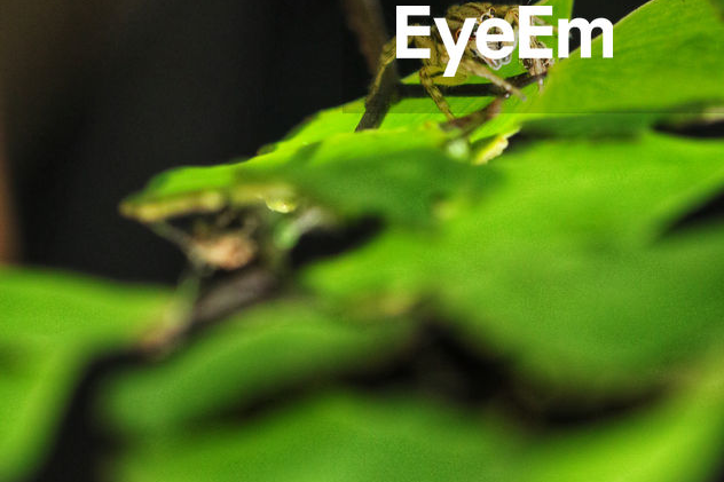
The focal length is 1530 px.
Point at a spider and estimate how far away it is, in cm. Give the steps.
Location: (464, 66)
Edge pixels: (367, 95), (547, 58)
Size in the image = sqrt((547 - 367)^2 + (95 - 58)^2) = 184 px
Actual size: about 1.0 cm
Distance = focal length * actual size / size in the image = 1530 * 1.0 / 184 = 8.3 cm
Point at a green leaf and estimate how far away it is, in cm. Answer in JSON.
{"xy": [547, 226], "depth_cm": 6.7}
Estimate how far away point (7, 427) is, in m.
0.093
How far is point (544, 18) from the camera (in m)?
0.087
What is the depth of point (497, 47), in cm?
8.6
